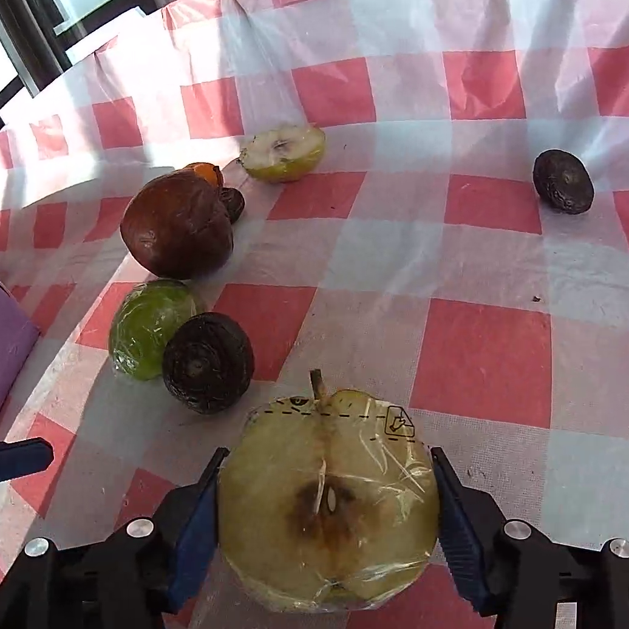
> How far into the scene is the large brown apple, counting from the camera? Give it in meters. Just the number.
0.168
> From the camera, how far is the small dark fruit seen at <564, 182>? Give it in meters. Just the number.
0.161
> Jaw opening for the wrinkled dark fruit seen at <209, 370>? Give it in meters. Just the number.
0.040
